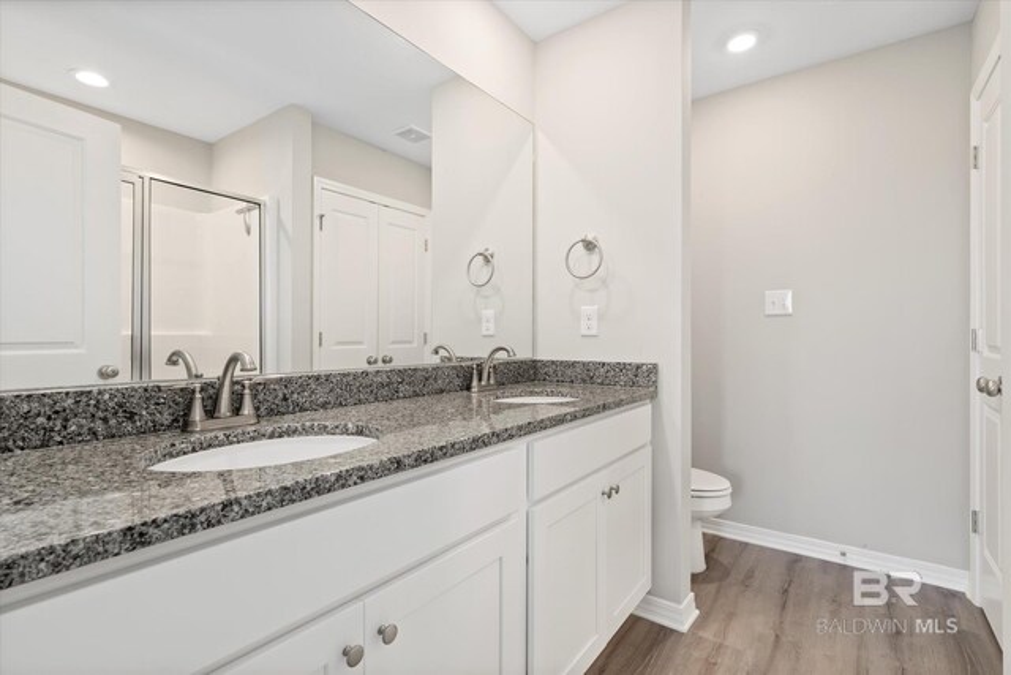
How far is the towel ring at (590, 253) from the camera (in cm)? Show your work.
Edges: (584, 236), (584, 280)
Actual span ~ 18.2 cm
Span in the image = 280 - 236 = 44 px
Focal length ~ 480 px
Distance from the camera = focal length * actual span / span in the image = 480 * 18.2 / 44 = 198.5 cm
